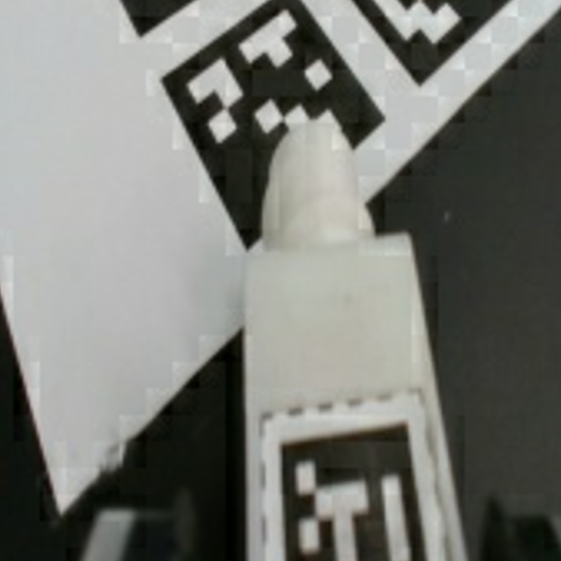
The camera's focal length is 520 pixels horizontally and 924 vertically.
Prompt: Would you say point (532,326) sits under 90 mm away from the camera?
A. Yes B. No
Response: B

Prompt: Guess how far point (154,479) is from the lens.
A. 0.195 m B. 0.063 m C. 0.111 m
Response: C

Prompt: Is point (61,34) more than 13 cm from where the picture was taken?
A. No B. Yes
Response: B

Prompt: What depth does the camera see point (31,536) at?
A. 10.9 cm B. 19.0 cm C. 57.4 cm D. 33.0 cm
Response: A

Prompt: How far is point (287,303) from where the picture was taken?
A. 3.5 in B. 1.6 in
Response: A

